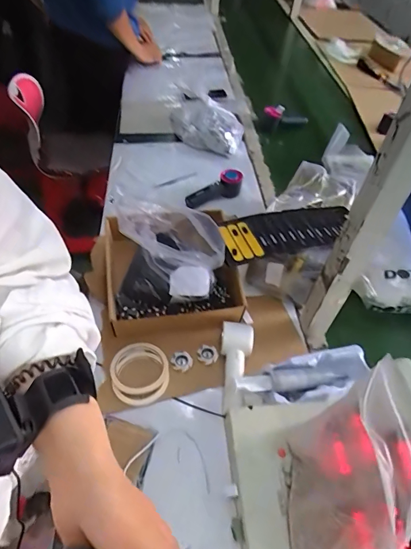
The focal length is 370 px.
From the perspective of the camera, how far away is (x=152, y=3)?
215.9 centimetres

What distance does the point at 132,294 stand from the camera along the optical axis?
0.71 meters

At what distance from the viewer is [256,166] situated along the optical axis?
1.03 meters

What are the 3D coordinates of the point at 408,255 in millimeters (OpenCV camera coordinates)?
(402, -37, 740)

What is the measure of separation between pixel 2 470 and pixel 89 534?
7.8 centimetres

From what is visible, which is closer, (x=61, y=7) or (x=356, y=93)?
(x=61, y=7)

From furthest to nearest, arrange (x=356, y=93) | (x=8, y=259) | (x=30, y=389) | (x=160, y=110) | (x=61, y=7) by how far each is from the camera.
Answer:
(x=356, y=93) > (x=160, y=110) > (x=61, y=7) > (x=8, y=259) > (x=30, y=389)

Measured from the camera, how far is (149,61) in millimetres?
1398

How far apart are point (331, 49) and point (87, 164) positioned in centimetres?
126.7

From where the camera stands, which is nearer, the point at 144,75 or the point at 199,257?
the point at 199,257

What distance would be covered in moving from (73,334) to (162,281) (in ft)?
1.12

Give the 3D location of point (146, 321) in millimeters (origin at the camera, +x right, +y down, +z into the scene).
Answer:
(-102, 82, 627)

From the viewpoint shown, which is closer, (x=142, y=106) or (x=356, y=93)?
(x=142, y=106)

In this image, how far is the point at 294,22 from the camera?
1.87m

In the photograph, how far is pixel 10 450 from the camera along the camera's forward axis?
0.796 ft

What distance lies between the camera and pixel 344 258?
0.55 m

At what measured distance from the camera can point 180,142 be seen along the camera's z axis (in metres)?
1.11

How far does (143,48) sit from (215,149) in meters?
0.65

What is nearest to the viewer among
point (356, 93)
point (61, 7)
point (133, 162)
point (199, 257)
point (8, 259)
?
point (8, 259)

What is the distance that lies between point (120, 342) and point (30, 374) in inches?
14.15

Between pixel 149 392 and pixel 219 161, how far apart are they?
2.312 feet

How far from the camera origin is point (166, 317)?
62.4 centimetres

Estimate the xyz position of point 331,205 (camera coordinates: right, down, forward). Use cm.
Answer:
(26.7, -14.7, 79.0)
